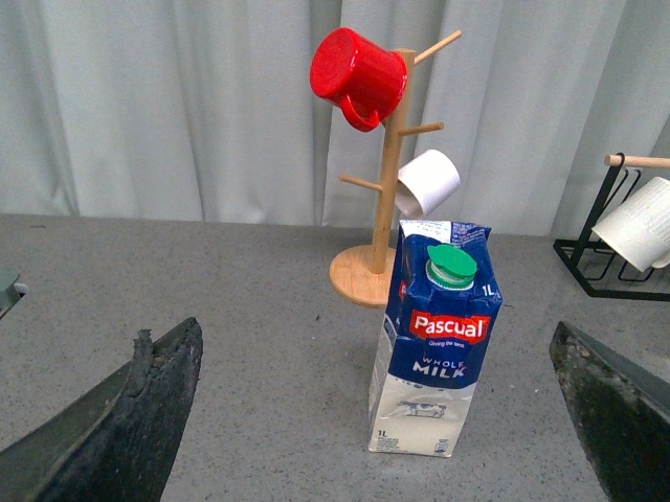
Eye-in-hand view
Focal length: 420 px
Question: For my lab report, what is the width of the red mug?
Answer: About 66 millimetres

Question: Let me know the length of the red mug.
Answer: About 95 millimetres

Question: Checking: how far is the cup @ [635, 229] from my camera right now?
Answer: About 515 millimetres

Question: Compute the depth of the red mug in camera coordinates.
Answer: About 378 millimetres

